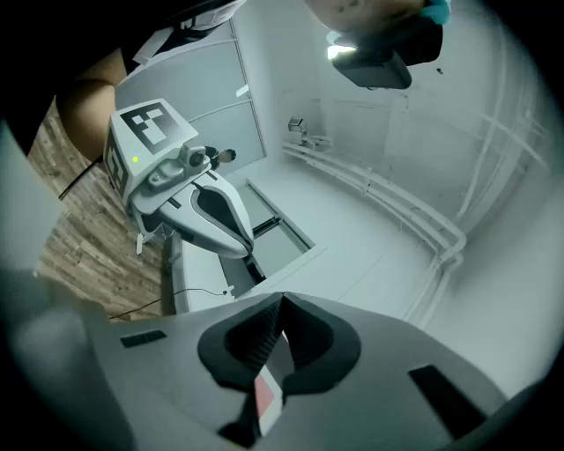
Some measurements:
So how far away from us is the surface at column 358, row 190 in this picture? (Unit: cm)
183.1 centimetres
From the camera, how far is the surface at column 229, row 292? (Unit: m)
1.129 metres
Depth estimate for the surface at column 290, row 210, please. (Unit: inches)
72.5 inches
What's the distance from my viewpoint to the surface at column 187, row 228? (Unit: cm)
11.6 centimetres
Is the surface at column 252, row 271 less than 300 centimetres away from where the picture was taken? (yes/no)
yes
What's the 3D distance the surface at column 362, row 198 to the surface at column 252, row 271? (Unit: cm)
180.7 centimetres
